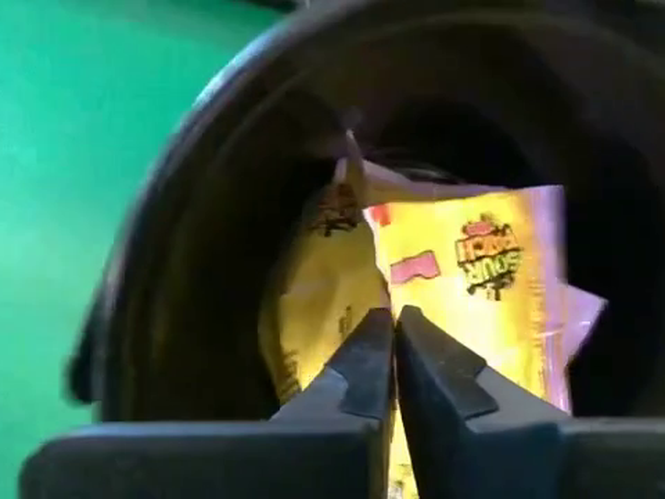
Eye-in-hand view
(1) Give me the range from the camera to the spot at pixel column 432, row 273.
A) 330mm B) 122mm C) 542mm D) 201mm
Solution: B
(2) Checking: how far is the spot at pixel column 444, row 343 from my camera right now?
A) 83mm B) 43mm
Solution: A
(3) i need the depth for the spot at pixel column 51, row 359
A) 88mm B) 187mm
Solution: B
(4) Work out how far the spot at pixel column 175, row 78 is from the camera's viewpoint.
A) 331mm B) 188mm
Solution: B
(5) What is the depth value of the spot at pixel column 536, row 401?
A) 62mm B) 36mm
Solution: A
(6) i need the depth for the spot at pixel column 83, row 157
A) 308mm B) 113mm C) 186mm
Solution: C
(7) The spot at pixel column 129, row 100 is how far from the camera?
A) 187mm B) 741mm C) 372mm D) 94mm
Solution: A
